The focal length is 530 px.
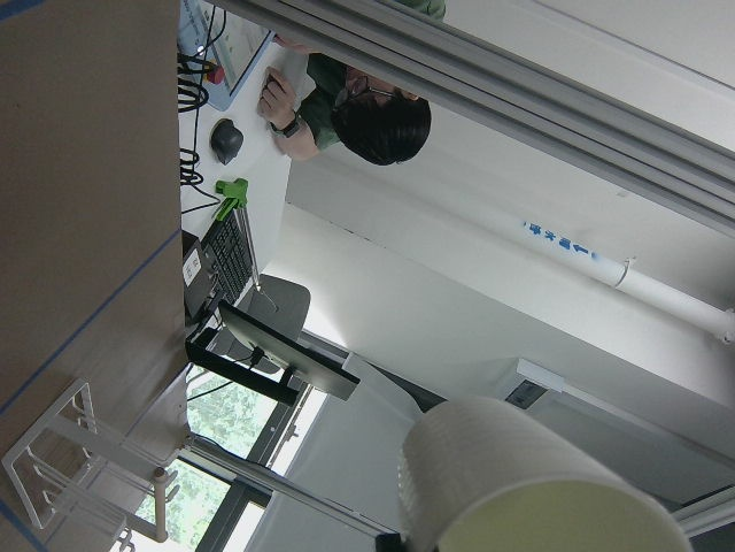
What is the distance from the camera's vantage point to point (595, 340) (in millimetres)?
2384

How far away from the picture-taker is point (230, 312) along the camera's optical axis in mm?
1039

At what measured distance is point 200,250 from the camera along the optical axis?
1.02 m

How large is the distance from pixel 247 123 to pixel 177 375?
21.45 inches

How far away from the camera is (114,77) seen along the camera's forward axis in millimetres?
513

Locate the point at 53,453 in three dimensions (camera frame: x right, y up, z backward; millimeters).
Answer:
(-435, -241, -735)

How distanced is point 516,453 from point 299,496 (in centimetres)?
129.1

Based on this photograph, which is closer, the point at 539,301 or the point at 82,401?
the point at 82,401

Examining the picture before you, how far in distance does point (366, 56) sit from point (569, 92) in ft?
0.60

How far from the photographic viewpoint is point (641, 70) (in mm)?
2166

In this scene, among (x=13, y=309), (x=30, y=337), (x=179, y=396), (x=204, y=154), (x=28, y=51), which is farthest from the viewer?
(x=179, y=396)

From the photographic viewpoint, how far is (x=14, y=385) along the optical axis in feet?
1.91

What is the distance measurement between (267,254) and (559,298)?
1431 mm

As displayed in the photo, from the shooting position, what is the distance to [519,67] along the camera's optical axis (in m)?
0.45

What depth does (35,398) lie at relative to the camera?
630mm

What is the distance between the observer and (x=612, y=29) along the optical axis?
210.2 centimetres

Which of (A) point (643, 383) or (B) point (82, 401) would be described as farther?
(A) point (643, 383)

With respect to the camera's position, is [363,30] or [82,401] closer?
[363,30]

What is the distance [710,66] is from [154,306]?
2.25m

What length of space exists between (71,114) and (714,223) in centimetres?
58.7

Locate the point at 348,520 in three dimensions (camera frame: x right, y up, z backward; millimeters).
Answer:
(-49, -606, -1342)

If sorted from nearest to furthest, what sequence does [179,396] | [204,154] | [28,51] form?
[28,51] → [204,154] → [179,396]

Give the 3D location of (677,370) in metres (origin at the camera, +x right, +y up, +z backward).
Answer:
(1.386, -0.412, -2.391)
